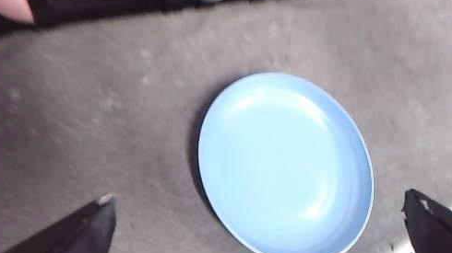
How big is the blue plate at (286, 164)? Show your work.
Physical size: about 20.4 cm
Opposite edges: (221, 90), (349, 249)
Apparent size = sqrt((349 - 221)^2 + (249 - 90)^2) = 204 px
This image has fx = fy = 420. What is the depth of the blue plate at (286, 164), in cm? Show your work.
Depth = focal length * physical size / apparent size = 420 * 20.4 / 204 = 42.0 cm
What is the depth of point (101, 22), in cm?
42.2
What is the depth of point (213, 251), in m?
0.38
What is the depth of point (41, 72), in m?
0.38
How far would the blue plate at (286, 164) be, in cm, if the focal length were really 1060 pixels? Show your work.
Depth = focal length * physical size / apparent size = 1060 * 20.4 / 204 = 106.0 cm
